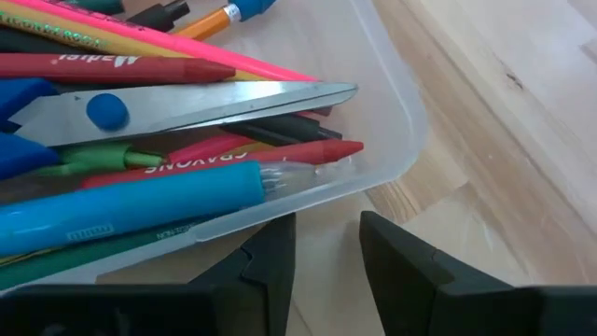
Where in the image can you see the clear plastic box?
[392,140]

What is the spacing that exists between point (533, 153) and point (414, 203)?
62 millimetres

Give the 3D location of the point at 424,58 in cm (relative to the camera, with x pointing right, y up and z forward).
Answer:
(5.6, 5.0, 13.5)

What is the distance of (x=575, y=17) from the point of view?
160 millimetres

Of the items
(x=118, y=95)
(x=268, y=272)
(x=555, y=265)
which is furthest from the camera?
(x=555, y=265)

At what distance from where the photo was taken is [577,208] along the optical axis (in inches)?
4.79

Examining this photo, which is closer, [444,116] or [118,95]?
[118,95]

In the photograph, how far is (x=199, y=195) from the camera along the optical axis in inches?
3.21

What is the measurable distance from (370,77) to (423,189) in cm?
5.0

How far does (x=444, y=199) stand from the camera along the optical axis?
11.4cm

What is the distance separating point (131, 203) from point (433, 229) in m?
0.098

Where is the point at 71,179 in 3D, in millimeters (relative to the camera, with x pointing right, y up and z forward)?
(-69, -3, 90)

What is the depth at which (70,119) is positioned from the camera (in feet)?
0.273

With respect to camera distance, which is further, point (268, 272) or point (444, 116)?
point (444, 116)

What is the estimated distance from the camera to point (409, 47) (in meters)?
0.136

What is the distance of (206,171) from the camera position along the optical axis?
8.5cm

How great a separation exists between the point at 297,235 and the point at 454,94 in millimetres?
92

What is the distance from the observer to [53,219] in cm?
7.6
